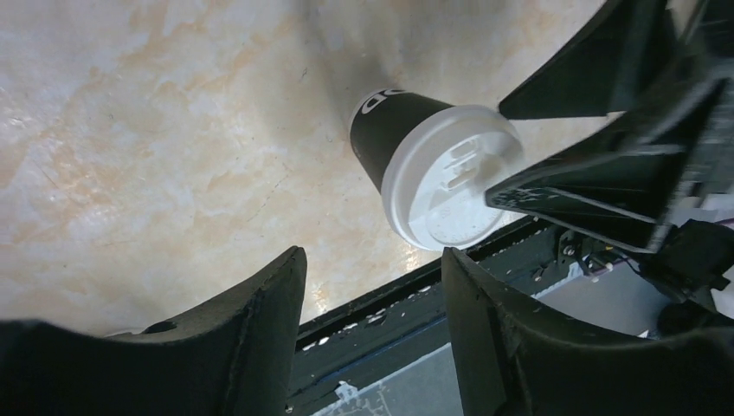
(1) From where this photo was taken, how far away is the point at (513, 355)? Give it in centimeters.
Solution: The depth is 7.1 cm.
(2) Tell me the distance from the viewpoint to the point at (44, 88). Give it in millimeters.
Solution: Approximately 207 mm.
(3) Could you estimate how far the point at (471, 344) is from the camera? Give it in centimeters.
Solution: Around 10.2 cm.
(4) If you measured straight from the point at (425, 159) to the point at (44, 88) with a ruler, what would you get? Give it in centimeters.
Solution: About 21.5 cm.
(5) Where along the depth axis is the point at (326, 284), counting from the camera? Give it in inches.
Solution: That's 14.4 in.
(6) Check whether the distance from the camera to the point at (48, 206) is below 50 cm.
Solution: yes
